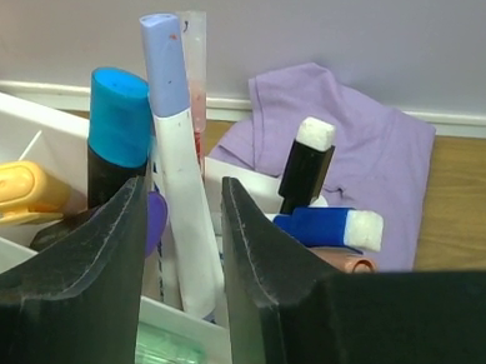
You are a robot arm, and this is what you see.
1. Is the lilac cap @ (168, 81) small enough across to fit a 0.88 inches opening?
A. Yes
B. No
A
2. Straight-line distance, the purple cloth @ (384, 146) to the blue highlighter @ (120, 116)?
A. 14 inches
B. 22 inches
A
